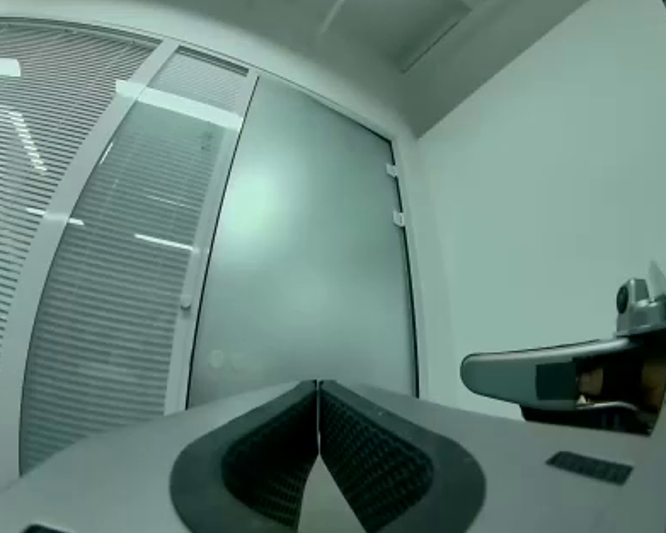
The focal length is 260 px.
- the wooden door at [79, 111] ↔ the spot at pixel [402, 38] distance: Not found.
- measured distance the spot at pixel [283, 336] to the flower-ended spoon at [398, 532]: Not in view.
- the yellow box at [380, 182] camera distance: Not in frame.
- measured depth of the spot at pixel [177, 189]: 27.8 inches.
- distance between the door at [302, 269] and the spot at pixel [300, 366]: 12.5 inches.
